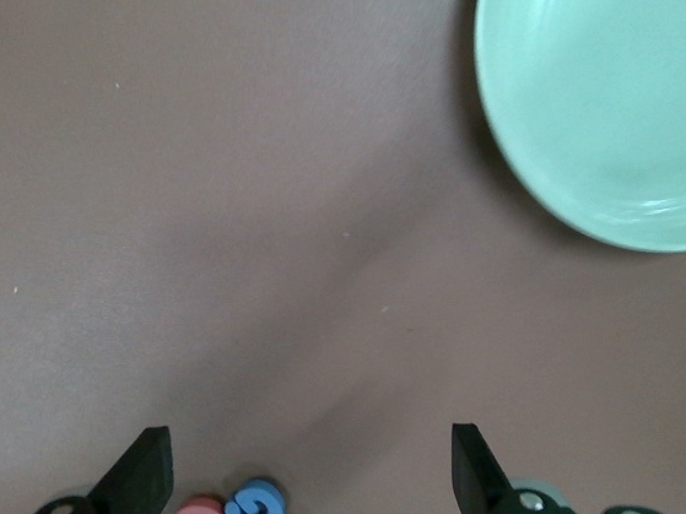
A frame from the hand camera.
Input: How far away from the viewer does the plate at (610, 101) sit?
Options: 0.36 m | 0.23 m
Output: 0.23 m
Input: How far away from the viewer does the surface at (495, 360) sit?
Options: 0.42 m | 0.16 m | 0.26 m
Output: 0.26 m
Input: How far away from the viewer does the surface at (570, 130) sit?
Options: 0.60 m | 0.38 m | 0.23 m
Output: 0.23 m
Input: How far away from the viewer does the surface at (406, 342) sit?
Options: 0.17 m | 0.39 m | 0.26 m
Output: 0.26 m
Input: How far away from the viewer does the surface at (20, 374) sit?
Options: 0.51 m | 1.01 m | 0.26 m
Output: 0.26 m
